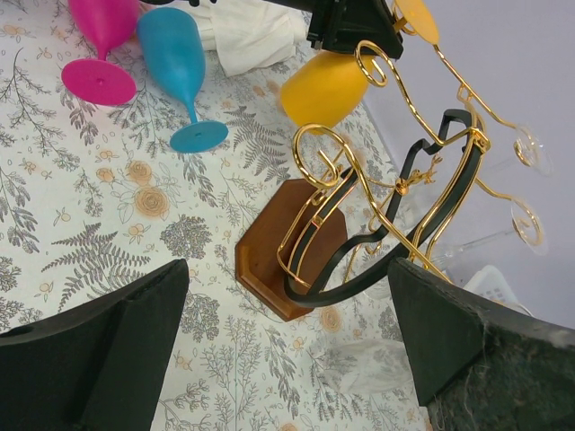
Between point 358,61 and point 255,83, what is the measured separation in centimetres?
28.3

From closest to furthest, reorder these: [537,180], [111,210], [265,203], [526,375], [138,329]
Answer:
[526,375] → [138,329] → [111,210] → [265,203] → [537,180]

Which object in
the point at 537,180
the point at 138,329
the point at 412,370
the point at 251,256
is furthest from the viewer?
the point at 537,180

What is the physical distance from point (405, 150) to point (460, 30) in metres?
0.24

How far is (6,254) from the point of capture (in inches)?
12.57

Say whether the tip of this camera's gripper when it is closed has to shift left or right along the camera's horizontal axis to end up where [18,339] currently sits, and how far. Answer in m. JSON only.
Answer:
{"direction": "left", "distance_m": 0.050}

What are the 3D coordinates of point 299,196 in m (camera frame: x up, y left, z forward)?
(0.036, -0.014, 0.543)

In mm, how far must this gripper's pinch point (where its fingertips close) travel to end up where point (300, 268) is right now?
344

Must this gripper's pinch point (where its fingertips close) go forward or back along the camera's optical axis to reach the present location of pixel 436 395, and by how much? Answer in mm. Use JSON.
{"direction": "back", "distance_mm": 48}

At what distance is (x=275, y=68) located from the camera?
0.65m

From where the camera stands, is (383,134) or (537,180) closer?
(537,180)

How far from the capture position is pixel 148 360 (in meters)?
0.11

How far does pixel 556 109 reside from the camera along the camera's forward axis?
553 millimetres

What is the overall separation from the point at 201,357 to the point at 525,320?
14.20 inches

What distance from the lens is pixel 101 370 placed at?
8.1 centimetres

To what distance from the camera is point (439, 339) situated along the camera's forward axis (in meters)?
0.10

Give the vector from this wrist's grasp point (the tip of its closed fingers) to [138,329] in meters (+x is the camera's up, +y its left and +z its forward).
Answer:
(-0.013, 0.043, -0.048)

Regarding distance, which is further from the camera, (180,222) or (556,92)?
(556,92)

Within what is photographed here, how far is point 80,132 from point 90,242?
0.438 feet

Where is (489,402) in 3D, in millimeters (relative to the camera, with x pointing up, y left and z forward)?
(-39, -43, 75)

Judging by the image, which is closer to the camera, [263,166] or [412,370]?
[412,370]

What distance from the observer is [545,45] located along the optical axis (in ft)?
1.79

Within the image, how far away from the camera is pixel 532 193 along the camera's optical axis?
1.977 ft

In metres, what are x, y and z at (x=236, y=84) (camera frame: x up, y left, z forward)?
(0.220, 0.088, 0.572)

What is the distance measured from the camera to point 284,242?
48.8 centimetres

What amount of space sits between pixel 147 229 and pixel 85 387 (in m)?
0.35

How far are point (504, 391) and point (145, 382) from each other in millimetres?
94
